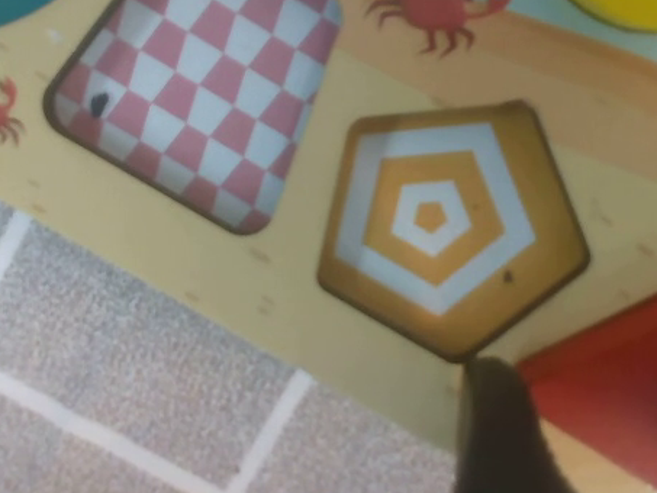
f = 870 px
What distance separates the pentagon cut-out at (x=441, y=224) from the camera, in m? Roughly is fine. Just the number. 0.12
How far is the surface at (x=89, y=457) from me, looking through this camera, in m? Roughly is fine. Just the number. 0.14
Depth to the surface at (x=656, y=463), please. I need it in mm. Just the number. 124
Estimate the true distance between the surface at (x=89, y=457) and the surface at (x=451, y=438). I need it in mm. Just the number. 57
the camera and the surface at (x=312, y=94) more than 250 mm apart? Nope.
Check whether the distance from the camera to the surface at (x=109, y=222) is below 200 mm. Yep.
